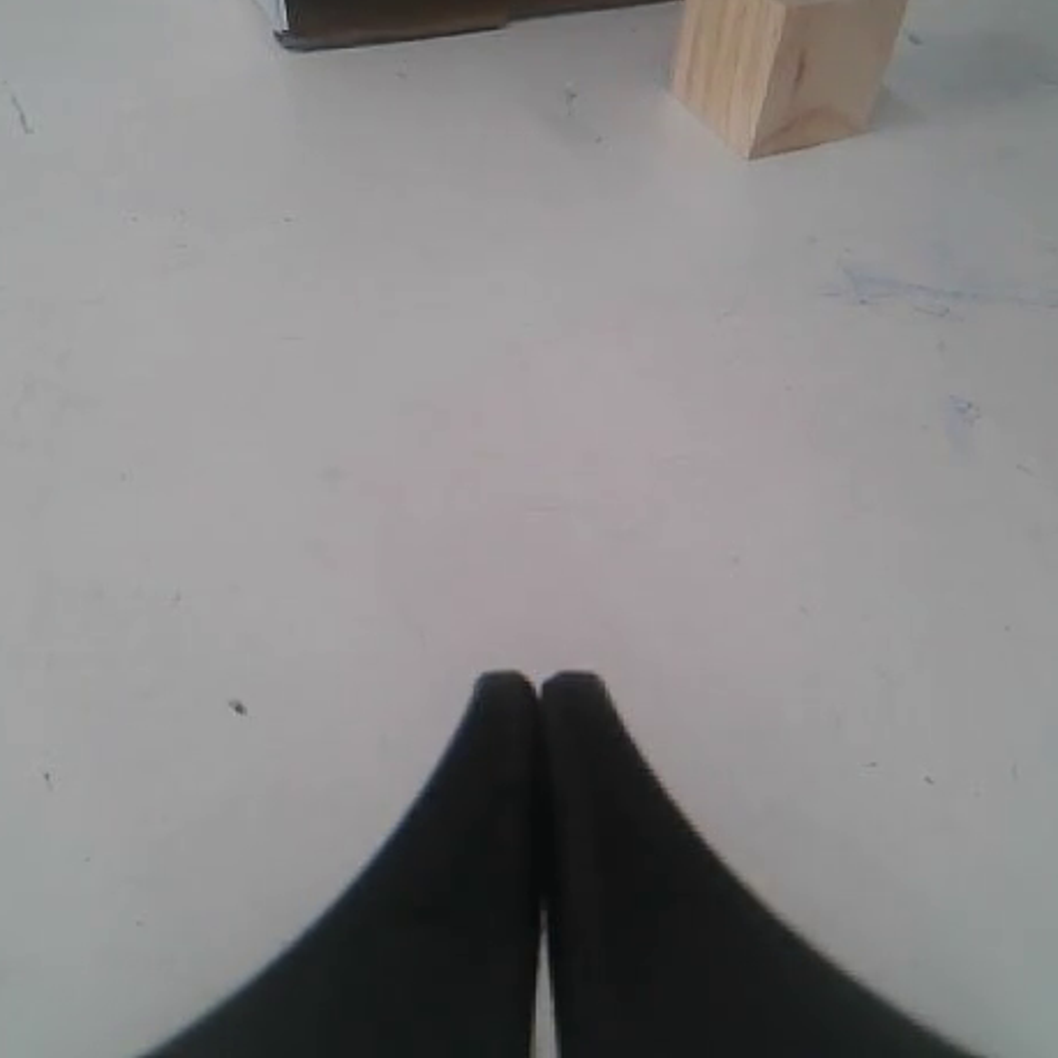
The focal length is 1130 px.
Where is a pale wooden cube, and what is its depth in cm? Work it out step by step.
Pixel: (784, 45)
Endpoints: (675, 54), (892, 54)
Apparent size = 892 − 675 = 217 px
True size ≈ 8.4 cm
Distance from the camera = focal length × true size ÷ apparent size = 1130 × 8.4 ÷ 217 = 43.7 cm
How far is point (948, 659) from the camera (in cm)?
27.8
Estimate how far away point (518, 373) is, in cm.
34.3
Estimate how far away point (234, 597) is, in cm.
27.4
